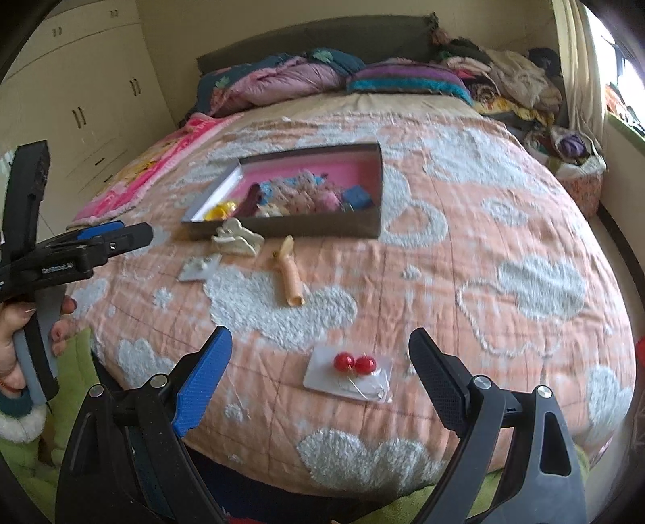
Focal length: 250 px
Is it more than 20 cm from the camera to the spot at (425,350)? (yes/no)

no

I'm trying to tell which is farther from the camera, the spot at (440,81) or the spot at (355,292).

the spot at (440,81)

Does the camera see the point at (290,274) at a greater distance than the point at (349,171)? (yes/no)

no

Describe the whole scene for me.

A bedroom is seen from above a bed covered with a peach and white patterned spread, with an open box of small items and a few loose things lying on it. Folded bedding and piles of clothes sit near the headboard, and pale cupboards stand on the left. Black gripper jaws fill the bottom of the view, and a hand holds another dark device at the left.

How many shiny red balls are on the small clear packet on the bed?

There are two red balls on the packet.

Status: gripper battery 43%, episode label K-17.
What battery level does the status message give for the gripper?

The gripper battery is at 43%.

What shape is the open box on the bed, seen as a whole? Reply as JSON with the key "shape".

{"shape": "rectangular"}

